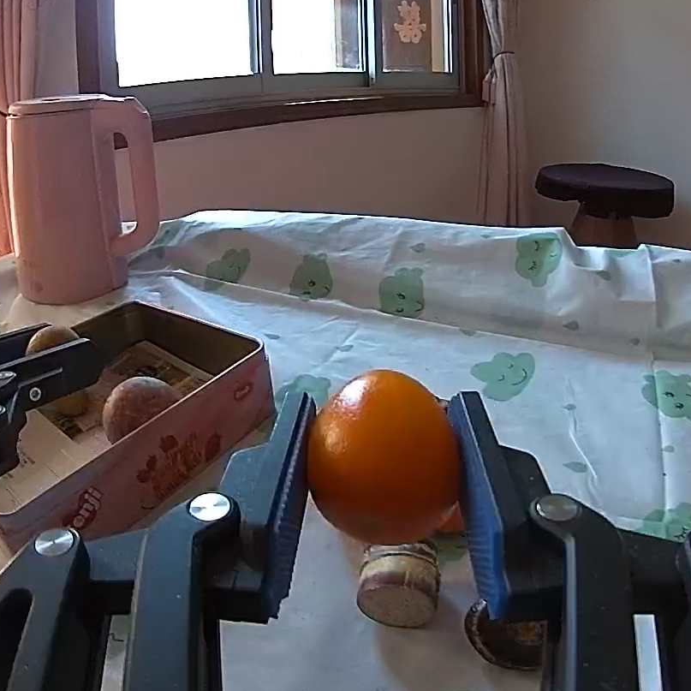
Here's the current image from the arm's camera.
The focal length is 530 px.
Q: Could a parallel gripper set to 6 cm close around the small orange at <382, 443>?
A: yes
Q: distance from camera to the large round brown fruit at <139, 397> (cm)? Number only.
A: 26.4
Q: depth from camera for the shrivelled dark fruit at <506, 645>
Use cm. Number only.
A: 15.2
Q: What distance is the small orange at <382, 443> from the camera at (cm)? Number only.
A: 9.9
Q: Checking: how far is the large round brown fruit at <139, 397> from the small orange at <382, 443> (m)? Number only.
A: 0.214
